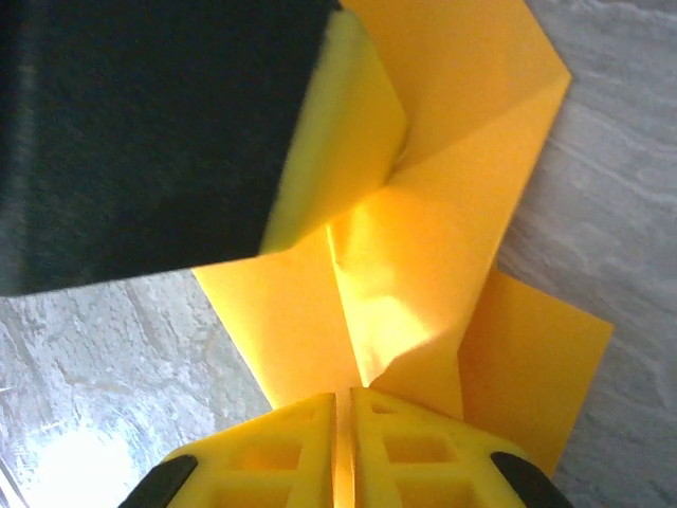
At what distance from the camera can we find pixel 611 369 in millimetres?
71

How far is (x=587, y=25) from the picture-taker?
0.071 meters

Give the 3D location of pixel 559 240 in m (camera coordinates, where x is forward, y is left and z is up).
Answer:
(0.075, -0.040, 0.002)

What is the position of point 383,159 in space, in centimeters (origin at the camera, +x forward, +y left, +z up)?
(8.0, -0.8, 1.8)

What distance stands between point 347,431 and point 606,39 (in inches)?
3.51

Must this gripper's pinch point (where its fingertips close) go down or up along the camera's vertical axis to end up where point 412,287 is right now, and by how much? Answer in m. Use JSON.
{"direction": "up", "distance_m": 0.029}

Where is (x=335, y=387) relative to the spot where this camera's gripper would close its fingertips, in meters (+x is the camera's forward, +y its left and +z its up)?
(0.006, 0.002, 0.003)

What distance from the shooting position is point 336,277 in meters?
0.097

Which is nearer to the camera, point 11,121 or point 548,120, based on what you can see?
point 11,121

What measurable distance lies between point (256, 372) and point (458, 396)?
0.056 metres

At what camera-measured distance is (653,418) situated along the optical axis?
0.068 m

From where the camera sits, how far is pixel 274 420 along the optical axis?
0.076m

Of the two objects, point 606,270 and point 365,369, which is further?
point 365,369

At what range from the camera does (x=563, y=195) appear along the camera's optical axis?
0.074 meters

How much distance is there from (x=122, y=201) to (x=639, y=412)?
8.6cm

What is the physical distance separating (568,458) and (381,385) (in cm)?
3.7

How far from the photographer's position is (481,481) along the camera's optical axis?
0.056 meters

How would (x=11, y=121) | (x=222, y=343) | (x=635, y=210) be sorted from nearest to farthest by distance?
(x=11, y=121) → (x=635, y=210) → (x=222, y=343)

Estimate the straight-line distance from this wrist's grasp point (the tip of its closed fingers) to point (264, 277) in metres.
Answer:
0.039

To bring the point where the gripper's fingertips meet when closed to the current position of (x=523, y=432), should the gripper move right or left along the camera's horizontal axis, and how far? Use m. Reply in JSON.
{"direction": "right", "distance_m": 0.033}

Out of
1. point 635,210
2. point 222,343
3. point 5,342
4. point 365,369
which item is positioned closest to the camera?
point 635,210

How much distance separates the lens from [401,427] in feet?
0.236

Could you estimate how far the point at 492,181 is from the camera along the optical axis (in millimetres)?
79

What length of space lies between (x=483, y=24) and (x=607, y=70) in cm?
2.4

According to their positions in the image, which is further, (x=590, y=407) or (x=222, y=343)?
(x=222, y=343)

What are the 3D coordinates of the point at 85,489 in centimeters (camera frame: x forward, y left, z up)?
(16.2, 10.1, -9.3)

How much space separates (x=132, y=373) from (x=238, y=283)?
6.3cm
